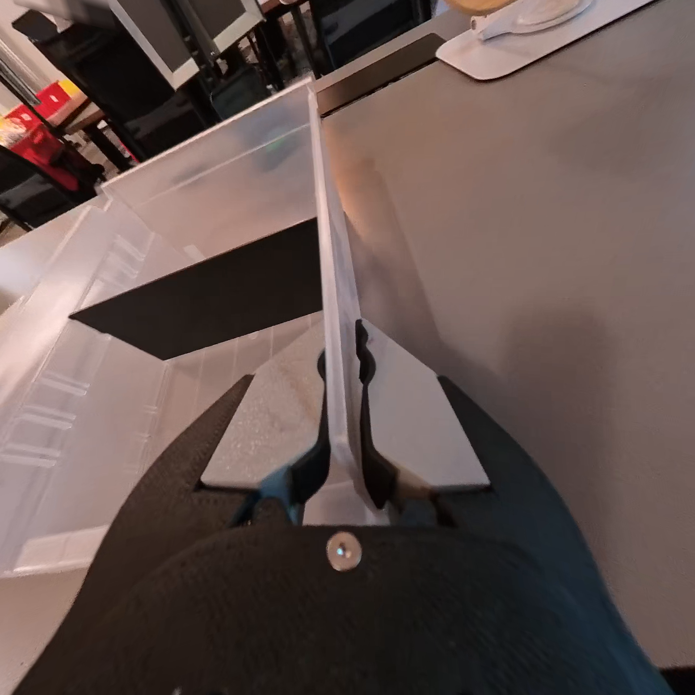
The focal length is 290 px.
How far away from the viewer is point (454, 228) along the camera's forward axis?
23.5 cm

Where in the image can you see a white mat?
(527, 49)

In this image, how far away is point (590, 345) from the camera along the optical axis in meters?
0.158

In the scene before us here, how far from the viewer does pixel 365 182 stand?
1.025ft

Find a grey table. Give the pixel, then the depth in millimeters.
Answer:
(527, 263), 197 millimeters

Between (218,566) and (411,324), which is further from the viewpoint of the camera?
(411,324)

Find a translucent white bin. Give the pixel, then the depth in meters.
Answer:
(210,177), 0.267 meters

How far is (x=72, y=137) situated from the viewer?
2022 millimetres

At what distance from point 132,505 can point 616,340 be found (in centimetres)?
21.3

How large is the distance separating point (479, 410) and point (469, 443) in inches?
0.51

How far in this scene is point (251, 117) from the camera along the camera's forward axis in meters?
0.237

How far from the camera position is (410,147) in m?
0.317

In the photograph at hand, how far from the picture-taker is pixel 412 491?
0.065 metres

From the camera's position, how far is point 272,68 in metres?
1.996

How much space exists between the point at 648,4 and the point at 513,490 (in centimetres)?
52.6

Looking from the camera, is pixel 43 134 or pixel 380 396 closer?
pixel 380 396

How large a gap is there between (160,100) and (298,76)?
7.160 feet

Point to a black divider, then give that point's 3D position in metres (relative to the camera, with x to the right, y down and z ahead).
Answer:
[210, 300], at (-0.098, -0.033, 0.208)

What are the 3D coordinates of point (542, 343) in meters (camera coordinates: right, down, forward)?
(0.112, -0.002, 0.167)

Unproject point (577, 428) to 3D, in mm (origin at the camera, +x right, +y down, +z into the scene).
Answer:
(112, 39, 141)

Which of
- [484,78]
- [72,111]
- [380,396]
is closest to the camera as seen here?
[380,396]
